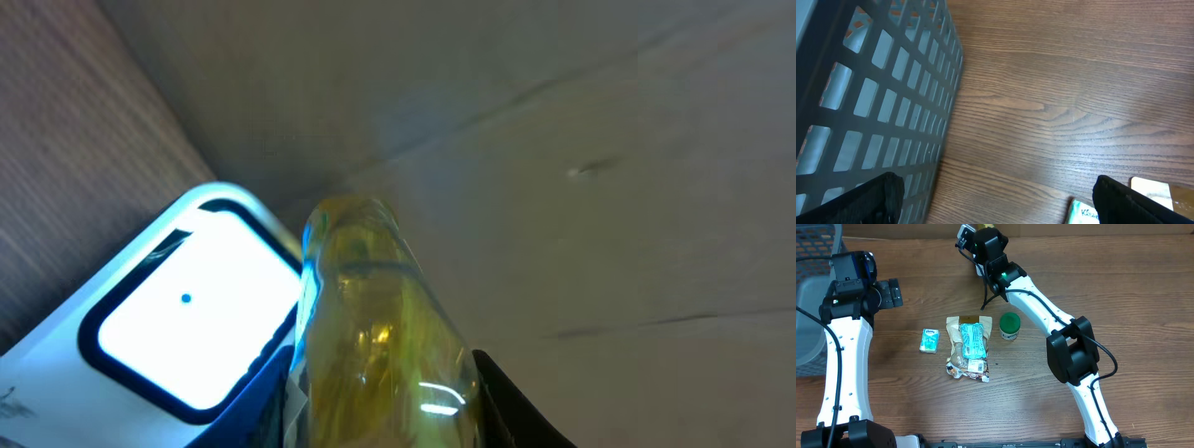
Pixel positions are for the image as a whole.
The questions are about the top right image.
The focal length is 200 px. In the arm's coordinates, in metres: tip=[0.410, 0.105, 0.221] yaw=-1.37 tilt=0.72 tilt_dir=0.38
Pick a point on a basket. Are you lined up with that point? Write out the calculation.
Basket: pixel (877, 93)
Spot straight below the gripper: (1017, 170)
Error right in the image ≈ -0.096 m
Error up in the image ≈ 0.060 m
Image right, in the arm's axes = (cos(yaw), sin(yaw)) = (cos(-1.37), sin(-1.37)) = (0.199, -0.980)
Image up, in the arm's axes = (-sin(yaw), cos(yaw)) = (0.980, 0.199)
Move = error right × image right + error up × image up = -0.096 × (0.199, -0.980) + 0.060 × (0.980, 0.199) = (0.040, 0.106) m
New position = tip + move = (0.410, 0.105) + (0.040, 0.106) = (0.450, 0.211) m
Length of the move = √(0.040² + 0.106²) = 0.113 m
Lined up (within 0.02 m)? 0.113 ≥ 0.02, so no
